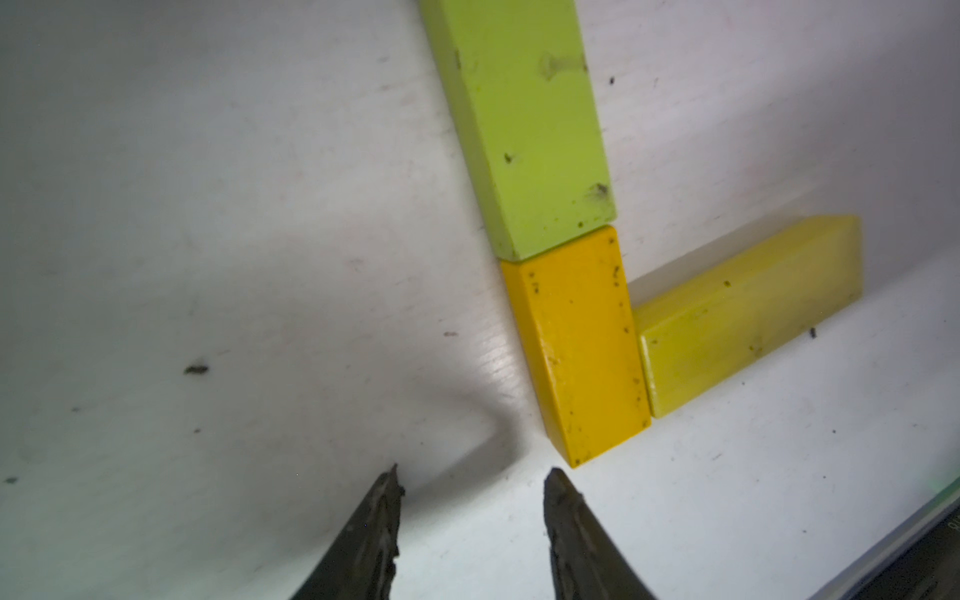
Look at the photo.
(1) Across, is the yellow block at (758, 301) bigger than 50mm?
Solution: No
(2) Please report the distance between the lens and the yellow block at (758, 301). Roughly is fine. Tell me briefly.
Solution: Seen from the camera, the yellow block at (758, 301) lies at a depth of 102mm.
